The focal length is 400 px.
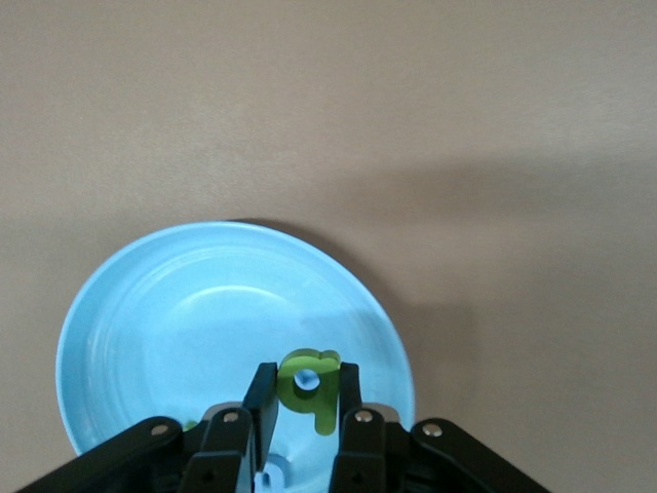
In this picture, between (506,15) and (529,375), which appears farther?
(529,375)

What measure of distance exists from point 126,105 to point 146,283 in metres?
0.101

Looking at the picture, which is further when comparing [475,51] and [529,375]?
[529,375]

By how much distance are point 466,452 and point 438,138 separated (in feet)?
0.514

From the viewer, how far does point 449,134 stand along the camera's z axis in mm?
208

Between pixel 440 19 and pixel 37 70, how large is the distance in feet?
0.726

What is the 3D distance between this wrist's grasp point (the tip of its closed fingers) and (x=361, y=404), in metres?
0.039

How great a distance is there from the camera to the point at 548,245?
21.4 cm

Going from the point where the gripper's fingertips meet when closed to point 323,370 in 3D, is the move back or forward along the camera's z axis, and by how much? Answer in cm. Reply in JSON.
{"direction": "back", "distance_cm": 1.8}

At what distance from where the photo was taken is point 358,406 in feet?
0.414

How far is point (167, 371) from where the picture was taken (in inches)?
9.50

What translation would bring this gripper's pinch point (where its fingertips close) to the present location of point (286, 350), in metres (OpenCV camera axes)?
(-0.016, -0.004, 0.068)

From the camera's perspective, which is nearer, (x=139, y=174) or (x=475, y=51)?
(x=475, y=51)

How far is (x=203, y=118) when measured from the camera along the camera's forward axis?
0.218 meters

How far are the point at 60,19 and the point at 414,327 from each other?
25.9cm

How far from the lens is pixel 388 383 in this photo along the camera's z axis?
219 millimetres

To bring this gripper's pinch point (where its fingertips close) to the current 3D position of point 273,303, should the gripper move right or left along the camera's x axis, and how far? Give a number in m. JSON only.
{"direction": "left", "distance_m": 0.023}

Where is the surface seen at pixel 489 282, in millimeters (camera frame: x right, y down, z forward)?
(87, 18, 220)

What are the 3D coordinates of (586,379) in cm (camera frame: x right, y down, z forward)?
(14.5, 7.3, 22.4)

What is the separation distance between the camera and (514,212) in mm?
212

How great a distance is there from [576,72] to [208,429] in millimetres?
228

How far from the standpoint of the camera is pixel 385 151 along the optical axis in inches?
8.37

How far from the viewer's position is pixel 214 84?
8.43 inches

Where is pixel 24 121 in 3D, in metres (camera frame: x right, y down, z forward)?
(-0.177, -0.074, 0.226)

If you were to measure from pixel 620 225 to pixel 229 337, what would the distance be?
22.4 cm
